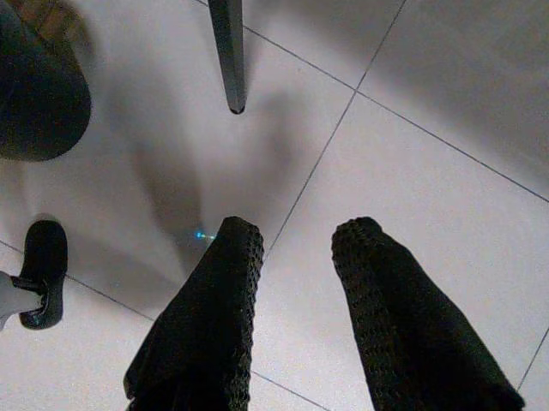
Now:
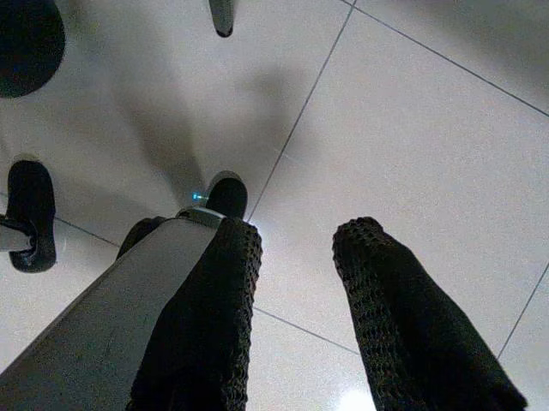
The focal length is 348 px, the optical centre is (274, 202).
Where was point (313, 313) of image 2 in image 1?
[310, 380]
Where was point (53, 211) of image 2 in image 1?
[65, 270]
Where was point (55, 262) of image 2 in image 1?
[61, 319]
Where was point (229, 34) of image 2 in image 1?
[241, 112]
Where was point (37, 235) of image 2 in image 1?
[48, 294]
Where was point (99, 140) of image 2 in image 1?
[115, 203]
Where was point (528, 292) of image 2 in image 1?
[524, 366]
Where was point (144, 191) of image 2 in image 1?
[153, 253]
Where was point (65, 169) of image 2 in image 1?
[80, 229]
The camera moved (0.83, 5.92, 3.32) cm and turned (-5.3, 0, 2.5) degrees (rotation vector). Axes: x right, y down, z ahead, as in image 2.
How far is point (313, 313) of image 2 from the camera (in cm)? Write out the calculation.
In image 1: (310, 380)
Lens distortion: small
Without the rotation = (310, 380) rotated by (5.3, 0, -2.5) degrees = (315, 339)
Disparity in y = 339 - 313 = 26 px
Pixels from centre = 339 - 202 = 137 px
Depth = (focal length * move down - pixels from centre * move ahead) / disparity = (348 * 5.92 - 137 * 3.32) / 26 = (2060.16 - 454.84) / 26 = 1605.32 / 26 = 61.7 cm
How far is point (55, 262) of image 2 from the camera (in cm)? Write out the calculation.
In image 1: (61, 319)
Lens distortion: small
Without the rotation = (61, 319) rotated by (5.3, 0, -2.5) degrees = (71, 293)
Disparity in y = 293 - 262 = 31 px
Pixels from centre = 293 - 202 = 91 px
Depth = (focal length * move down - pixels from centre * move ahead) / disparity = (348 * 5.92 - 91 * 3.32) / 31 = (2060.16 - 302.12) / 31 = 1758.04 / 31 = 56.7 cm
